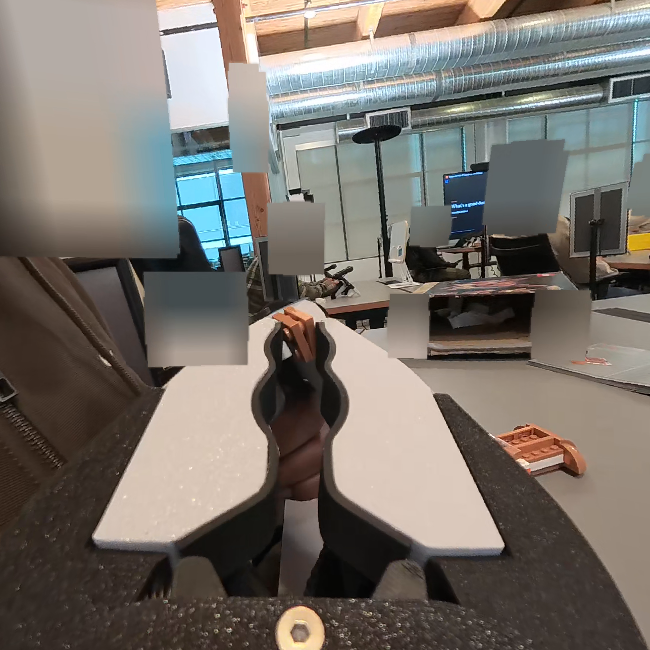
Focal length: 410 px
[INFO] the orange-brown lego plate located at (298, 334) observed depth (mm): 141
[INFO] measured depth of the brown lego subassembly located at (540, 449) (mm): 300
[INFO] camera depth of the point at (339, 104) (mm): 5195
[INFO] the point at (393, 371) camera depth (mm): 103
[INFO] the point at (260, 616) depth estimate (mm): 49
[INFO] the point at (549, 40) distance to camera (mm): 4619
